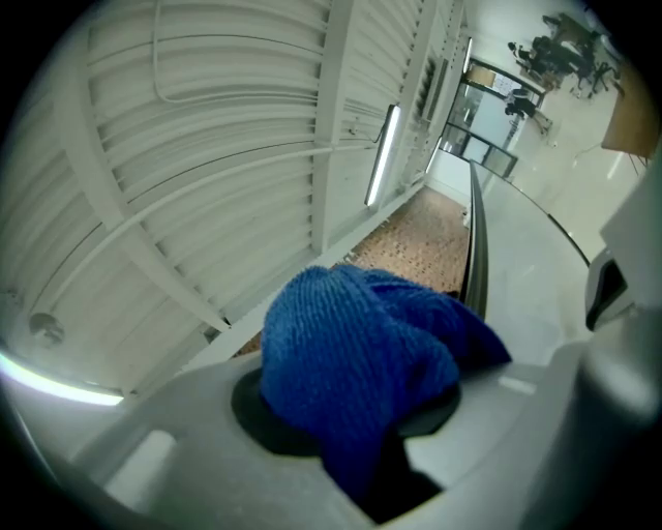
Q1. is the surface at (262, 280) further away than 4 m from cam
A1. No

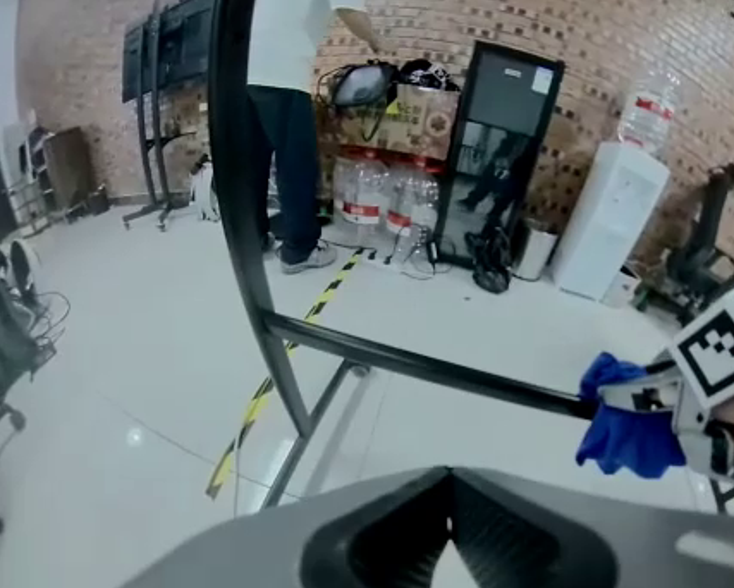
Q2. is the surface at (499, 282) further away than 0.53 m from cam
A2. Yes

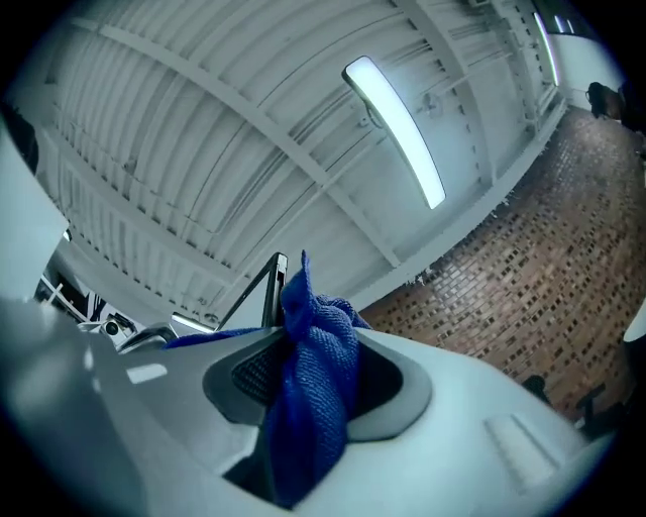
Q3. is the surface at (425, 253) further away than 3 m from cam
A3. No

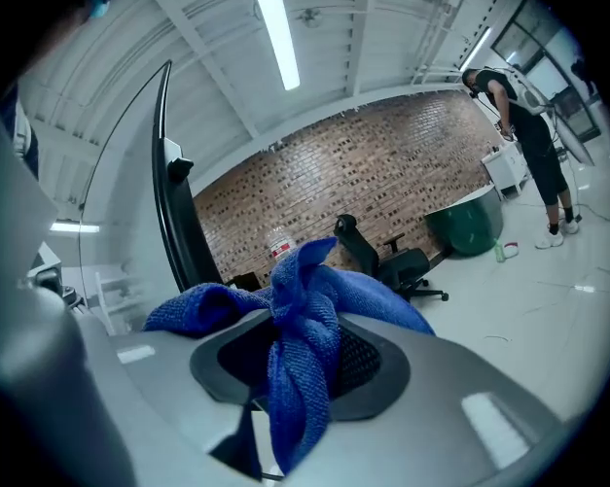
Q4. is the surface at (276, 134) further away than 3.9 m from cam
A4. No

